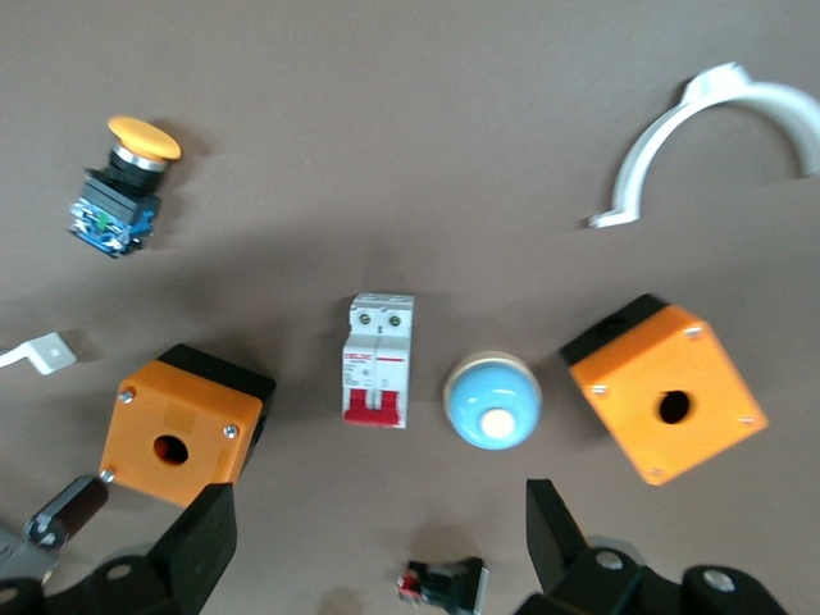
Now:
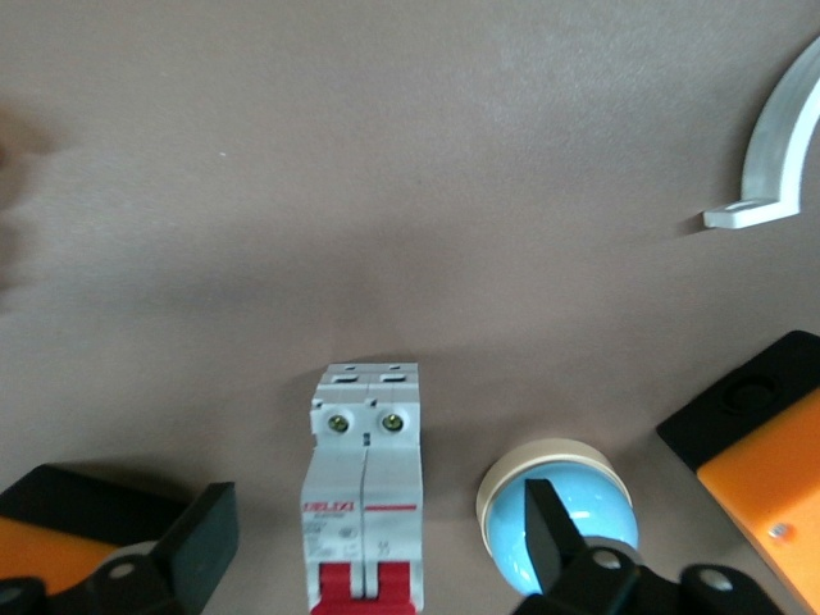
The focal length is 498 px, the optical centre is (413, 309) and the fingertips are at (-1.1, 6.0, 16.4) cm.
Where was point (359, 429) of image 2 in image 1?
[376, 323]
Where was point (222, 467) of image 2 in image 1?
[289, 355]
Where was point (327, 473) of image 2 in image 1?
[357, 341]
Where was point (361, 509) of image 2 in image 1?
[375, 359]
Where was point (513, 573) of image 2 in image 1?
[459, 422]
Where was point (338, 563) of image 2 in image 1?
[360, 389]
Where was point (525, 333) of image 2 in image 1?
[480, 283]
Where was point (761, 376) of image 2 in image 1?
[621, 318]
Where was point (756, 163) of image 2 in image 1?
[618, 188]
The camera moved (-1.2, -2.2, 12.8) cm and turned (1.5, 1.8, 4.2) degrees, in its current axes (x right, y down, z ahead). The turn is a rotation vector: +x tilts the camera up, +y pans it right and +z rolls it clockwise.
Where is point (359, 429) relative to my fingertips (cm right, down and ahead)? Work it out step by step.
Match in image 1: (376, 323)
Lens distortion: small
Without the rotation = (376, 323) rotated by (-1.5, -1.8, -4.2) degrees = (362, 339)
Disparity in y = 339 - 429 = -90 px
Pixels from centre = 339 - 309 = 30 px
Depth = (focal length * move down - pixels from centre * move ahead) / disparity = (498 * (-2.2) - 30 * 12.8) / (-90) = (-1095.6 - 384) / (-90) = -1479.6 / (-90) = 16.4 cm
Right of the camera = (x - centre x) * depth / focal length = (359 - 413) * 16.4 / 498 = -1.8 cm
Down from the camera = (y - centre y) * depth / focal length = (429 - 309) * 16.4 / 498 = 4.0 cm
Offset = (right, down, depth) - fingertips = (-1.8, 4.0, 16.4) - (-1.1, 6.0, 16.4) = (-0.7, -2.0, 0.0) cm
Between the fingers? no
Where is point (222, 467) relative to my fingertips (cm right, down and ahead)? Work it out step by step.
Match in image 1: (289, 355)
Lens distortion: small
Without the rotation = (289, 355) rotated by (-1.5, -1.8, -4.2) degrees = (276, 378)
Disparity in y = 378 - 467 = -89 px
Pixels from centre = 378 - 309 = 69 px
Depth = (focal length * move down - pixels from centre * move ahead) / disparity = (498 * (-2.2) - 69 * 12.8) / (-89) = (-1095.6 - 883.2) / (-89) = -1978.8 / (-89) = 22.2 cm
Right of the camera = (x - centre x) * depth / focal length = (222 - 413) * 22.2 / 498 = -8.5 cm
Down from the camera = (y - centre y) * depth / focal length = (467 - 309) * 22.2 / 498 = 7.0 cm
Offset = (right, down, depth) - fingertips = (-8.5, 7.0, 22.2) - (-1.1, 6.0, 16.4) = (-7.4, 1.0, 5.8) cm
Between the fingers? no
